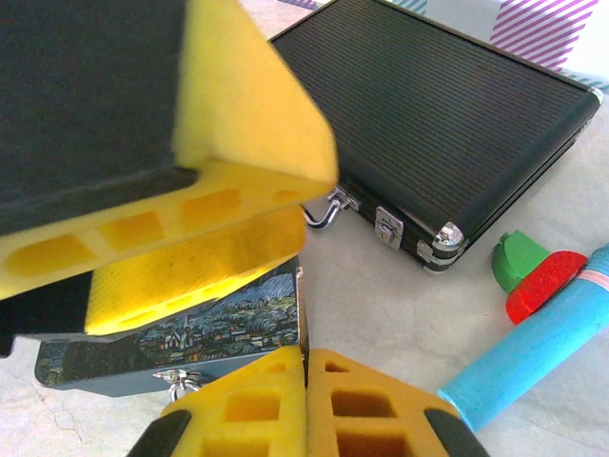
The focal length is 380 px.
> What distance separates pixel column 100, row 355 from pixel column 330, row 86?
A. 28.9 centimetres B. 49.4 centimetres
A
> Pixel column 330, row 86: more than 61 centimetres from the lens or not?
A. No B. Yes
A
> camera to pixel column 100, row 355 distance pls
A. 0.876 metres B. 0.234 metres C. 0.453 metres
B
